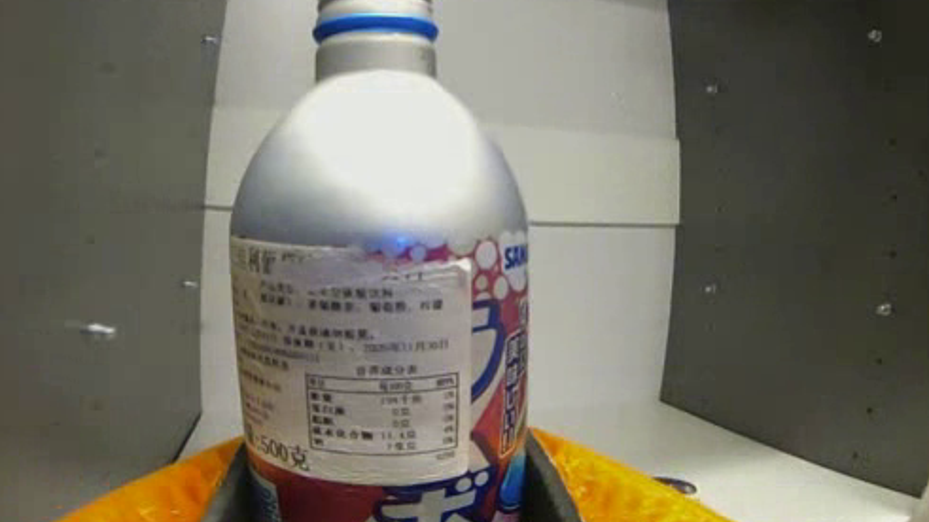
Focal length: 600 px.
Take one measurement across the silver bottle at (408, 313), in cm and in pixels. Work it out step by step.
Actual size: about 5.1 cm
Endpoints: (233, 313), (528, 313)
Size in the image = 528 - 233 = 295 px
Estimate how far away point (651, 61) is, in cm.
45.8
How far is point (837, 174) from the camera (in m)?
0.275
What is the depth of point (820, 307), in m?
0.278
